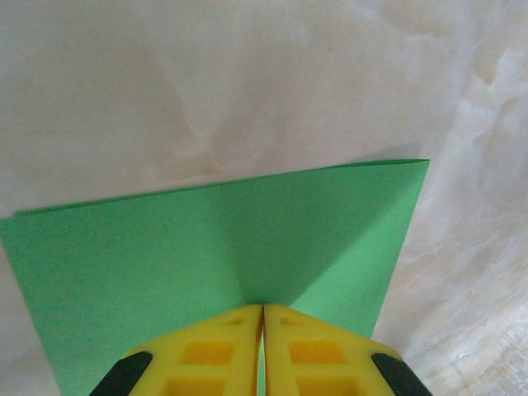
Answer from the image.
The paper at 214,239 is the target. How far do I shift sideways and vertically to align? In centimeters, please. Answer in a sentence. Shift it 1.1 centimeters left and 3.2 centimeters up.
